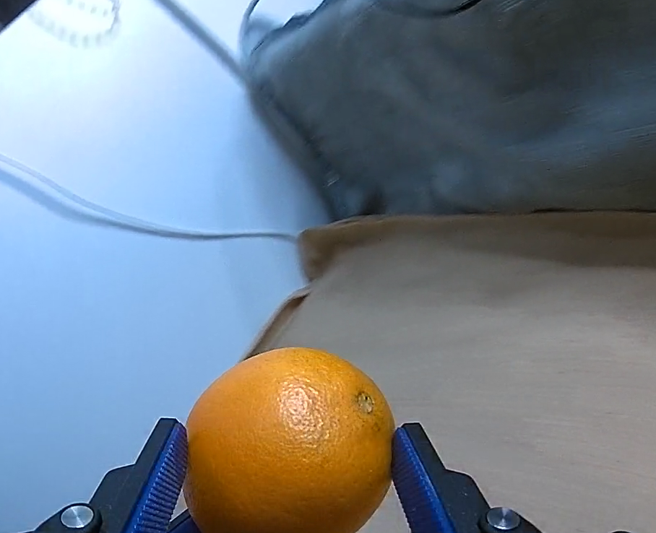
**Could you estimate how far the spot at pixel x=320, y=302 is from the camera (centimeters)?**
40.3 centimeters or so.

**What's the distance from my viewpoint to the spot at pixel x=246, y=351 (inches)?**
Looks like 16.0 inches.

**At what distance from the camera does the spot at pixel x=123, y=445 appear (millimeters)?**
Approximately 343 millimeters.

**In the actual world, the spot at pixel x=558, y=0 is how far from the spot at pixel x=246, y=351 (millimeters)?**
approx 371 millimeters

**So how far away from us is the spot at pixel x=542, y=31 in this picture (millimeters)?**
174 millimeters.

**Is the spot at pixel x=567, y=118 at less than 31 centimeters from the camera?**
yes

